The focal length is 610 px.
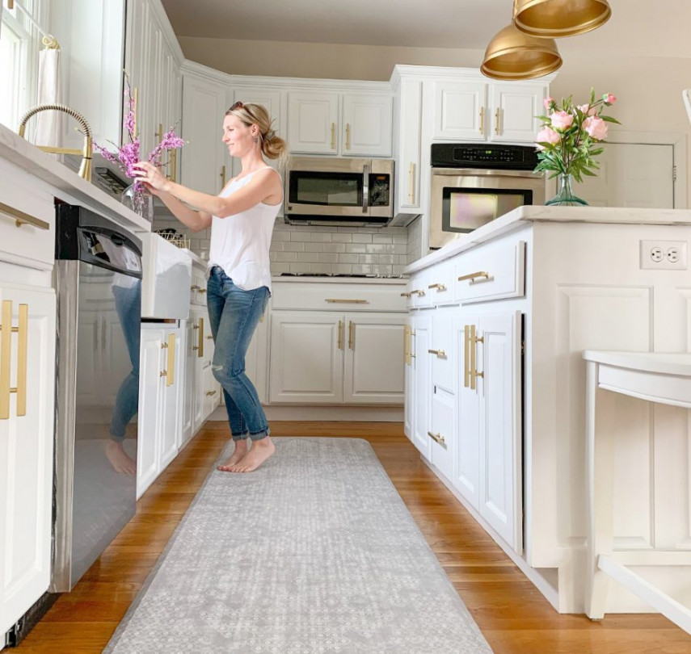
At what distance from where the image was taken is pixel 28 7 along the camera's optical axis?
2.55 m

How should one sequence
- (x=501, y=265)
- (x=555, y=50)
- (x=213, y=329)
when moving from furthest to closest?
(x=213, y=329) > (x=555, y=50) > (x=501, y=265)

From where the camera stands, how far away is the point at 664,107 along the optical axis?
4.77 metres

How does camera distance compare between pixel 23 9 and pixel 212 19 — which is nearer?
pixel 23 9

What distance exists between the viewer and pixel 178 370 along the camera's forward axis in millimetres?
2469

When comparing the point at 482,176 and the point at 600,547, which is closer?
the point at 600,547

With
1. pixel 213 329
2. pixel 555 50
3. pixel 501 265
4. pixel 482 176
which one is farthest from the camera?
pixel 482 176

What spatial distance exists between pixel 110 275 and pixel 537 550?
115cm

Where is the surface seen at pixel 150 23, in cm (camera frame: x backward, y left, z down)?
(-315, 100, -156)

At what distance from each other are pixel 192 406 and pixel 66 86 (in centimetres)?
156

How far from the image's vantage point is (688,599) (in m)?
1.36

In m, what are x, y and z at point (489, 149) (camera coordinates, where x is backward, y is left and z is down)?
(-4.08, -0.96, -1.18)

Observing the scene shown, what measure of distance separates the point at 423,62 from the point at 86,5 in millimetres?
2609

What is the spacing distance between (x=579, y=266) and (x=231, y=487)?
1.51 m

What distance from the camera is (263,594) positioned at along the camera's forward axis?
1370mm

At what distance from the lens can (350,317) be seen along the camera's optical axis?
3867 millimetres

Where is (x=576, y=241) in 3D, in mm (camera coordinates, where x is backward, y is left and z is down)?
(-1385, -524, -193)

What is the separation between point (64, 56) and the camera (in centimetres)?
274

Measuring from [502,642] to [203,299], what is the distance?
235cm

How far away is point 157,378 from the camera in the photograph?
6.79 ft

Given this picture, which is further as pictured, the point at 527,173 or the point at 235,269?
the point at 527,173

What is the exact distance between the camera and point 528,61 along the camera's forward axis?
228 cm

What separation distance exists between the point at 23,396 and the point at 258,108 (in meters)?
1.91
